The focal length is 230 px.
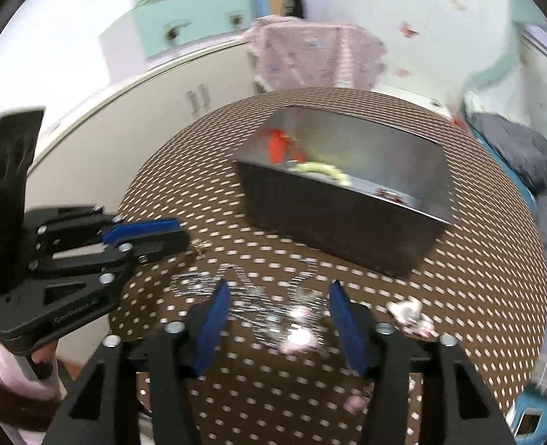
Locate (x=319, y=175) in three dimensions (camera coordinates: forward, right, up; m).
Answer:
(0.216, 0.044, 0.046)

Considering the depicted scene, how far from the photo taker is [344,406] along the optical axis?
96mm

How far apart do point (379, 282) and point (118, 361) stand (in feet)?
0.521

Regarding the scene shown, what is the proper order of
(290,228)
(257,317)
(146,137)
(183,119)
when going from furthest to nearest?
(183,119), (146,137), (290,228), (257,317)

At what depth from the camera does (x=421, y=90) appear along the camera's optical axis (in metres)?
1.157

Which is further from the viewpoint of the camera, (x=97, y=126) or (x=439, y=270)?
(x=97, y=126)

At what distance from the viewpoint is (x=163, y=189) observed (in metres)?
0.232

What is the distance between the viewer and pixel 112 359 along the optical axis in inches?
2.05

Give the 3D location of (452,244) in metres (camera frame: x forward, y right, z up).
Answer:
(0.155, 0.158, -0.019)

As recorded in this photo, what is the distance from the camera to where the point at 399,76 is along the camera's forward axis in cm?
118.0

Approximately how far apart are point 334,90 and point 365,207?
1.193 ft

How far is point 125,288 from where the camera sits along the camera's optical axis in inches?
6.22

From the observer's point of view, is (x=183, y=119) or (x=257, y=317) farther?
(x=183, y=119)

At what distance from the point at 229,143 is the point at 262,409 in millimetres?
278

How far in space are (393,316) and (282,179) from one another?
0.381ft

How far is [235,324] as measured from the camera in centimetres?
13.8

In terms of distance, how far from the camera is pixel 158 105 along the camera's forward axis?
0.632 metres

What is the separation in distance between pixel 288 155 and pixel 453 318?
0.669 ft

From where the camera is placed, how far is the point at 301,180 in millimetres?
123

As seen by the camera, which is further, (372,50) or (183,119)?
(372,50)

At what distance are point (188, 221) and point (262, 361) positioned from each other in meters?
0.135

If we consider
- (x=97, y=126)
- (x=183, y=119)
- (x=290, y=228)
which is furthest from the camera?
(x=183, y=119)

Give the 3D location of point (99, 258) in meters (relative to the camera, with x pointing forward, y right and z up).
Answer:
(0.093, -0.092, -0.018)
